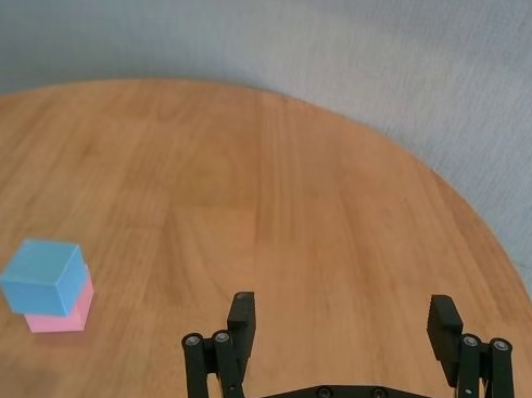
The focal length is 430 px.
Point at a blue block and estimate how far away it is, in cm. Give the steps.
Pixel: (43, 280)
Edge pixels: (40, 314), (45, 241)
Size in the image = sqrt((45 - 40)**2 + (314 - 241)**2) = 73 px
Physical size ~ 4.0 cm
Distance from the camera = focal length * physical size / size in the image = 430 * 4.0 / 73 = 23.6 cm
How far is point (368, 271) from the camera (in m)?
0.351
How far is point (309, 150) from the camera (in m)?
0.479
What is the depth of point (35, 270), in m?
0.229
